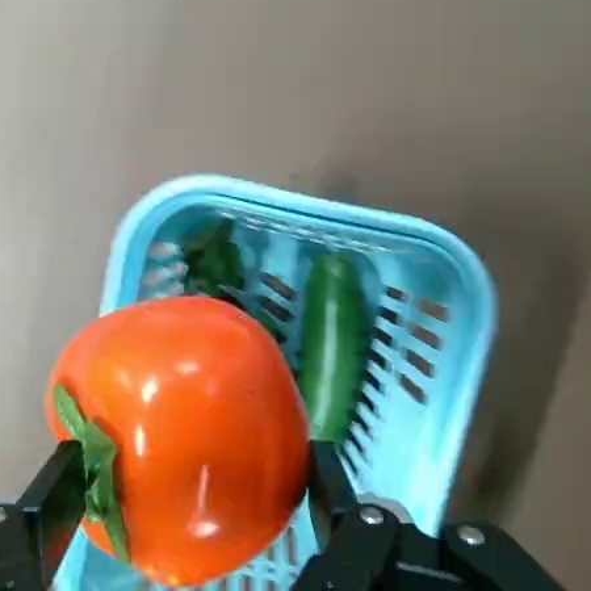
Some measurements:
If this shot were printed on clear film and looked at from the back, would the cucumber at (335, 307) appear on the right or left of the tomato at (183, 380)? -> left
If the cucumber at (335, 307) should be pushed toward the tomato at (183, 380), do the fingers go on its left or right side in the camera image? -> right
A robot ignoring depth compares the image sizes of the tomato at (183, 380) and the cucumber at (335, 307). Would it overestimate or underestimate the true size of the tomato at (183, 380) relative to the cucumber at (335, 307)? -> overestimate
